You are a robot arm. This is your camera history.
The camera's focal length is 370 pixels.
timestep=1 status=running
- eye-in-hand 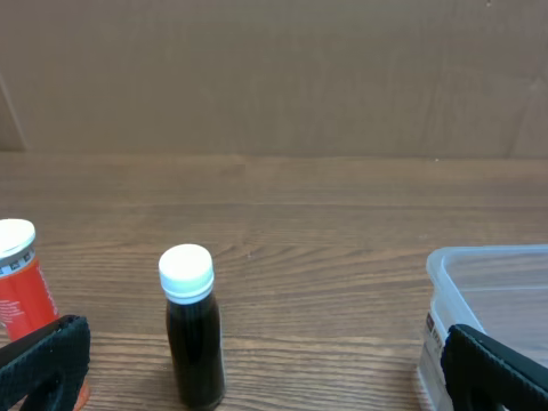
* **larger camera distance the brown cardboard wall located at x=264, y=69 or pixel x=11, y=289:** the brown cardboard wall located at x=264, y=69
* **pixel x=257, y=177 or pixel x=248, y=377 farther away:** pixel x=257, y=177
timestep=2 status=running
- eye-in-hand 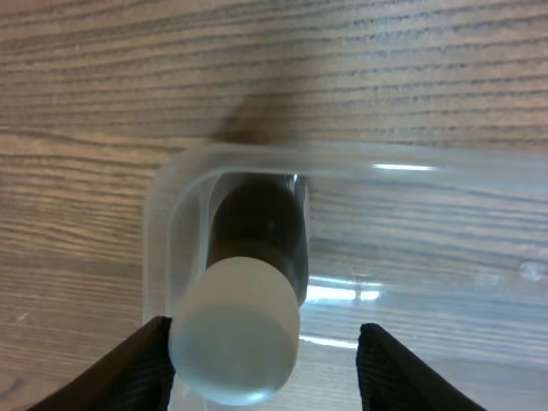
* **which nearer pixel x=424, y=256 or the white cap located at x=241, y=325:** the white cap located at x=241, y=325
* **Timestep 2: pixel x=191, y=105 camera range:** 0.180 m
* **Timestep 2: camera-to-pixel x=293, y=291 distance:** 0.091 m
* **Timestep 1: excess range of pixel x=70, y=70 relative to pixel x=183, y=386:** 0.319 m
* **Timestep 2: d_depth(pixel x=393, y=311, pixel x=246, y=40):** 0.033 m
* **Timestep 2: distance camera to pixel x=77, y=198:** 0.198 m
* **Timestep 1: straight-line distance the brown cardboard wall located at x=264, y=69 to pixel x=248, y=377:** 0.428 m
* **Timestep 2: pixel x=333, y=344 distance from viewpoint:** 0.211 m
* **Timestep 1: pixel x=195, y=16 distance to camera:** 0.510 m
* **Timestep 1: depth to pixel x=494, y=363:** 0.075 m
